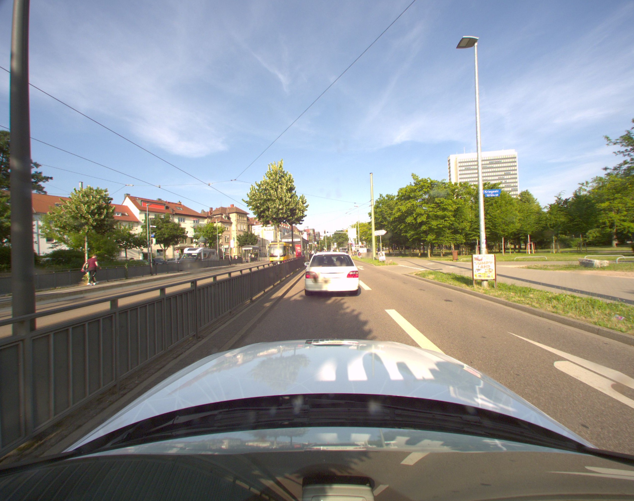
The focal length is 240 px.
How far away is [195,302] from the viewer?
378 cm

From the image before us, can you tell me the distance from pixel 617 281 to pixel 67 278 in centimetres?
2378

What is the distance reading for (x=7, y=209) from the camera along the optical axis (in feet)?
78.5

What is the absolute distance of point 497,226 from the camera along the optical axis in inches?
1092

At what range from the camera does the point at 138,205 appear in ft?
185

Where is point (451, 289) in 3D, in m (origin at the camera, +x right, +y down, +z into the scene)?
(4.62, 1.43, 8.40)

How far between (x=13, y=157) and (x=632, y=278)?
14584 millimetres

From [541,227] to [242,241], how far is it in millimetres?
67328

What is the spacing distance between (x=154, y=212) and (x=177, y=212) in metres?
5.96

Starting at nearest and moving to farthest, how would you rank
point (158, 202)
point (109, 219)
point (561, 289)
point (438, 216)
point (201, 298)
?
point (201, 298)
point (561, 289)
point (109, 219)
point (438, 216)
point (158, 202)

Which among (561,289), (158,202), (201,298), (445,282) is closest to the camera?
(201,298)

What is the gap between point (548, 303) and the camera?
5.62m

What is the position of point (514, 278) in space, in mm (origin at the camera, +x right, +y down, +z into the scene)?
(7980, 1186, 9818)

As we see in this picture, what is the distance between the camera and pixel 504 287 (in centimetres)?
784

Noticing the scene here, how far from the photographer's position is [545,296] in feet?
20.8

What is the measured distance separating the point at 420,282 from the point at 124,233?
1532 inches

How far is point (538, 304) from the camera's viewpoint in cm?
562

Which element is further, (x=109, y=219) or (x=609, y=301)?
(x=109, y=219)

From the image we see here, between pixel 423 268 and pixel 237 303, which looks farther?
pixel 423 268

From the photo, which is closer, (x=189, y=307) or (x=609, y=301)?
(x=189, y=307)

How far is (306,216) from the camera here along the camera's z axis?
545 inches

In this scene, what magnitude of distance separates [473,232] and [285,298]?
28318mm

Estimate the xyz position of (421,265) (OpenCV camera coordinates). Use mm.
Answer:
(8112, 1269, 19244)
